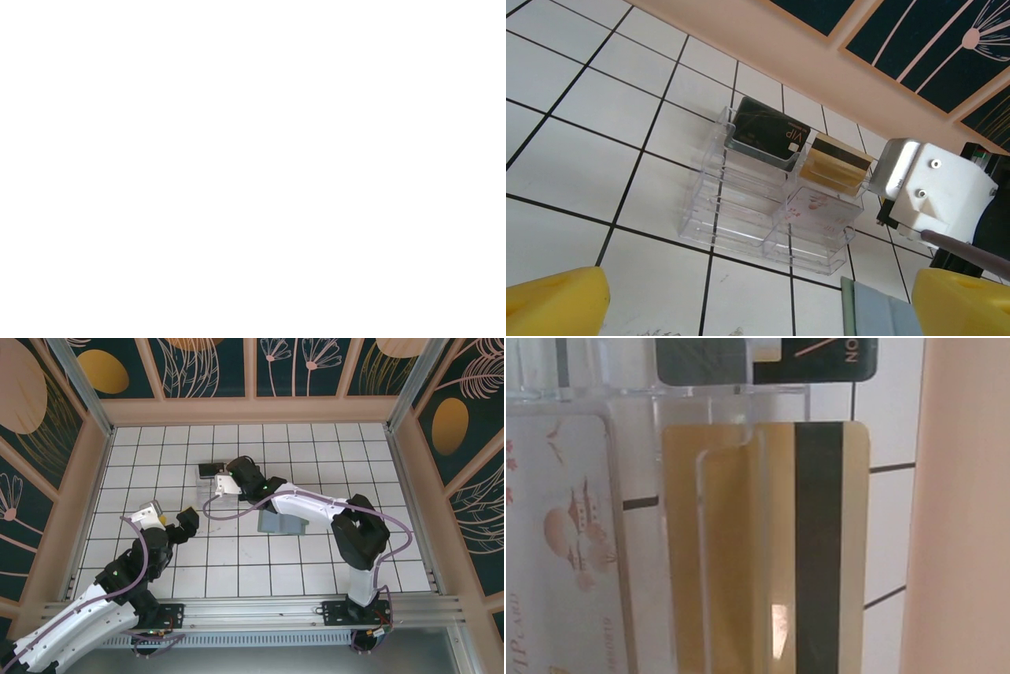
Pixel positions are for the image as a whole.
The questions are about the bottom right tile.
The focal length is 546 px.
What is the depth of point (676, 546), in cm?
14.9
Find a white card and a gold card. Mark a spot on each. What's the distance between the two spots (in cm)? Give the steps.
White card: pixel (547, 568), depth ≈ 14.1 cm
Gold card: pixel (810, 568), depth ≈ 14.7 cm
Gap in the image plane ≈ 6.9 cm
Depth gap = 14.7 - 14.1 = 0.6 cm
Straight-line distance = √(gap in the image plane² + depth gap²) = √(6.9² + 0.6²) = 6.9 cm
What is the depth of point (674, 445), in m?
0.141
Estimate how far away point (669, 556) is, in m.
0.151
